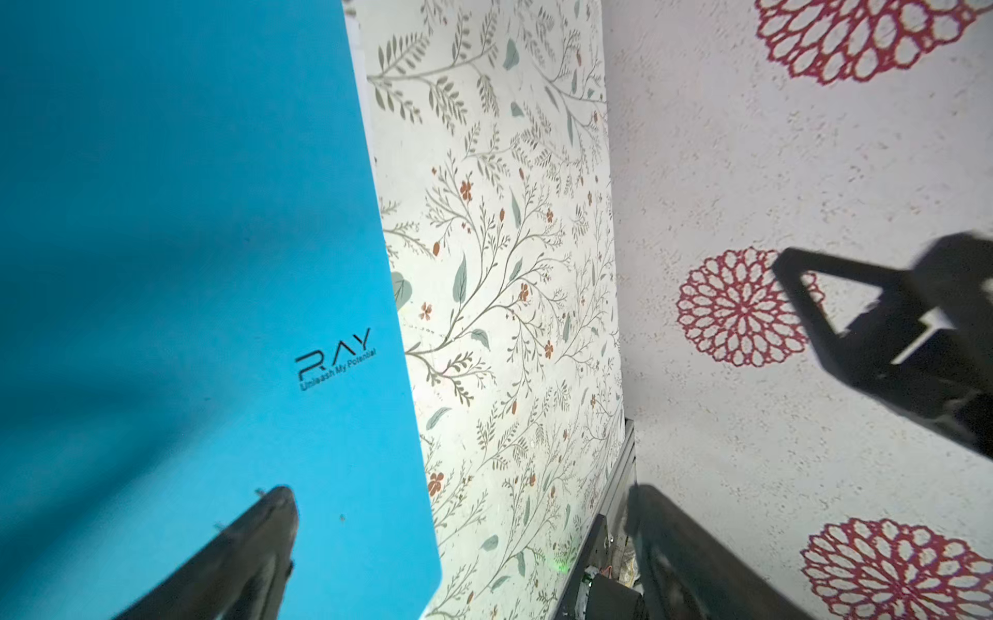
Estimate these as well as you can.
<question>Say the depth of the logo at pixel [332, 354]. [millimeters] Number only.</question>
<answer>152</answer>
<question>Looking at the image, is the logo at pixel [332, 354] situated on the gripper's left or right?</question>
<answer>left</answer>
